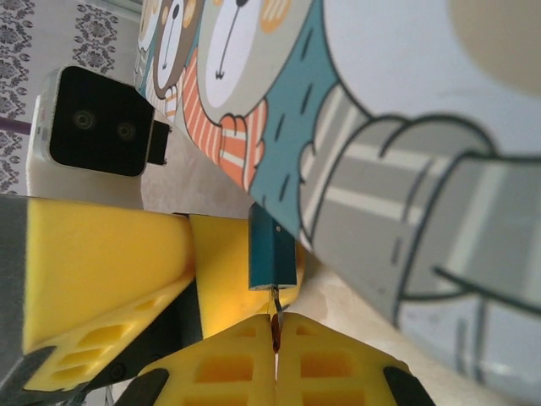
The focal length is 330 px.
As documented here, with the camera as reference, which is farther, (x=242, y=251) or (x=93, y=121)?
(x=93, y=121)

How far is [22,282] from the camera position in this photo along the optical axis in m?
0.07

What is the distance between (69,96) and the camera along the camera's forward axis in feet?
0.45

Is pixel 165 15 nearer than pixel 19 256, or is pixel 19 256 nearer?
pixel 19 256

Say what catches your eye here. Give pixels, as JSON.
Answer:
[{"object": "key", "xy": [275, 307]}]

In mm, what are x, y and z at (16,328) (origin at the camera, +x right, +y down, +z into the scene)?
(-51, 25, 66)

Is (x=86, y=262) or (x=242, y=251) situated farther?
(x=242, y=251)

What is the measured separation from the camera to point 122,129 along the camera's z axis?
0.15m

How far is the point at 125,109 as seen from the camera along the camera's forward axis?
15.1 cm

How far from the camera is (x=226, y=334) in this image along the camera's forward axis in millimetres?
78

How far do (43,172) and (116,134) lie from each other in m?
0.03

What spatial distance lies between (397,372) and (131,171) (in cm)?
13.7

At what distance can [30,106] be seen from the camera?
0.58 meters

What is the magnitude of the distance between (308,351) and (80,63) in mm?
727

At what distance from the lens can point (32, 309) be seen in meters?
0.07

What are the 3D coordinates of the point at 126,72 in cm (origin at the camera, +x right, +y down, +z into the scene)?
(-28.9, -26.9, 66.1)

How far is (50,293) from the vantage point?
6.7cm

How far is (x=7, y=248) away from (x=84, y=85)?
3.82 inches
